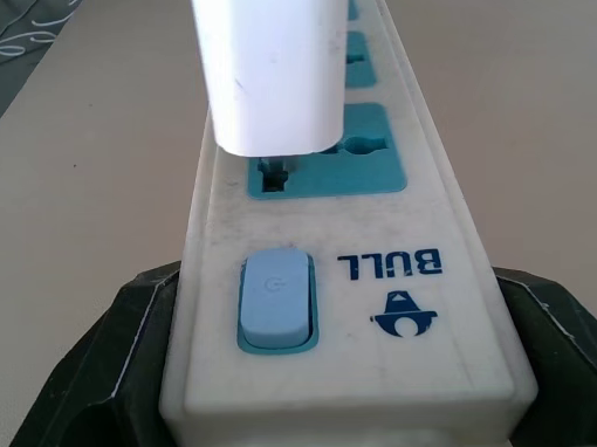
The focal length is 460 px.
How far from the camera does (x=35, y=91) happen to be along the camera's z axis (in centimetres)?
19.6

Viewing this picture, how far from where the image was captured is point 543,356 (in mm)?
68

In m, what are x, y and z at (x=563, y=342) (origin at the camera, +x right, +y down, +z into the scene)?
(0.037, 0.017, 0.065)

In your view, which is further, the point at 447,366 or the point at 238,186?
the point at 238,186

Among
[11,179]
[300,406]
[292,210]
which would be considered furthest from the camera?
[11,179]

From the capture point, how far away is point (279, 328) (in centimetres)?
6.9

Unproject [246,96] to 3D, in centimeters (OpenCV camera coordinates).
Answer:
(-0.9, -2.1, 7.7)

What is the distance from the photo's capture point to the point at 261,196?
0.09 metres

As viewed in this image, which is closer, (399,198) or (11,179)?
(399,198)

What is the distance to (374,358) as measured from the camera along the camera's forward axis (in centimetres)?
6.8

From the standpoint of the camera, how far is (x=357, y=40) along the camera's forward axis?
0.13 metres

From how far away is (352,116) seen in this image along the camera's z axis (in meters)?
0.11

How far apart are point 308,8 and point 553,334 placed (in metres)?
0.06

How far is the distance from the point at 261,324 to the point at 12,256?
0.338 ft

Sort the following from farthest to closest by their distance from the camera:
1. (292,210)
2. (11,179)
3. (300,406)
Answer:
(11,179) → (292,210) → (300,406)

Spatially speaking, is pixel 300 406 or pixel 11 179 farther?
pixel 11 179

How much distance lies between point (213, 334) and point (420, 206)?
4.5 centimetres

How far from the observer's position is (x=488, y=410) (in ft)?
0.22

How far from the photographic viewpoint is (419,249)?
0.268ft

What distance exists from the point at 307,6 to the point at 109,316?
0.06 meters

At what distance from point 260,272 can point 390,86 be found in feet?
0.22

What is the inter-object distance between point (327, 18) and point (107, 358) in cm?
5.8

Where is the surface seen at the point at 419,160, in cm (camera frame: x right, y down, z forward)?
(2.6, -1.3, 9.8)
